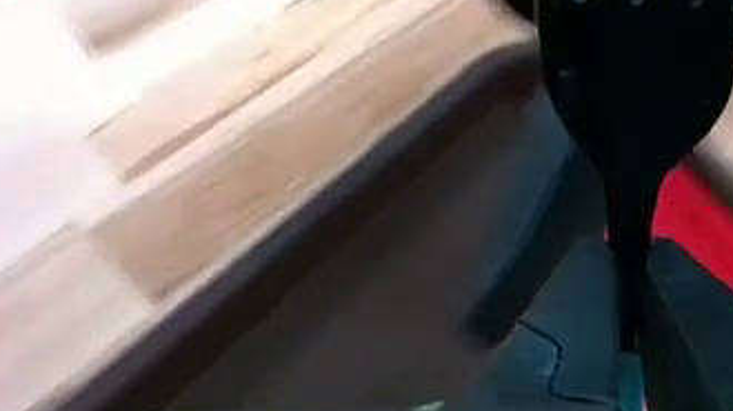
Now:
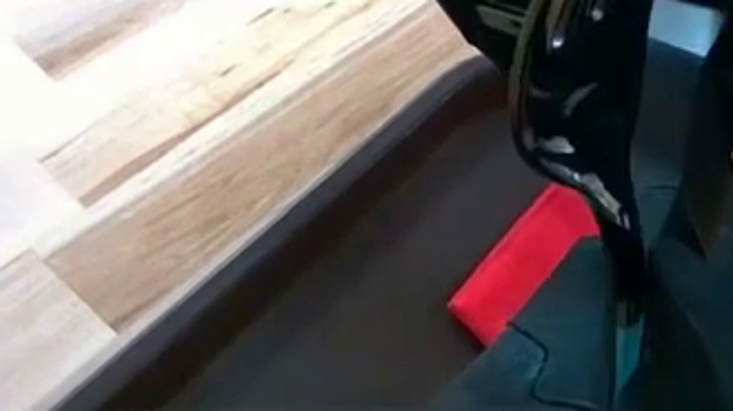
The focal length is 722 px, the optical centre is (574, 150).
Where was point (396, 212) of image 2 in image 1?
[425, 195]
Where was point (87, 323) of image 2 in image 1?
[127, 294]
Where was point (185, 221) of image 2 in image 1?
[222, 198]
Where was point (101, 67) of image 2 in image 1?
[143, 47]
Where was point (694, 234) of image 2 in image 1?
moved
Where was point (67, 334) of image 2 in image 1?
[108, 305]
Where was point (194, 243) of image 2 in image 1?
[230, 220]
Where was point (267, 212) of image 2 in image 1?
[301, 191]
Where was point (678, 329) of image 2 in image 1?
on the gripper
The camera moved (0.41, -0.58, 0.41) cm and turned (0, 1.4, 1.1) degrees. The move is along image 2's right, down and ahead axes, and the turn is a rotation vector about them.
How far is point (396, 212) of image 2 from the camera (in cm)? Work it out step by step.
Match in image 1: (425, 195)
Lens distortion: small
Corrected for the turn = (425, 195) rotated by (0, -1.4, -1.1) degrees = (407, 198)
Shift in y = 198 - 212 = -14 px
Pixels from centre = 198 - 150 = 48 px
Depth = (focal length × move down - pixels from centre × move ahead) / shift = (722 × (-0.58) - 48 × 0.41) / (-14) = (-418.76 - 19.68) / (-14) = -438.44 / (-14) = 31.3 cm
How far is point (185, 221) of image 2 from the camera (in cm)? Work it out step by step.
Match in image 1: (222, 198)
Lens distortion: small
Corrected for the turn = (222, 198) rotated by (0, -1.4, -1.1) degrees = (201, 206)
Shift in x = 201 - 185 = 16 px
Pixels from centre = 201 - 574 = -373 px
Depth = (focal length × move right - pixels from centre × move ahead) / shift = (722 × 0.41 - (-373) × 0.41) / 16 = (296.02 - (-152.93)) / 16 = 448.95 / 16 = 28.1 cm
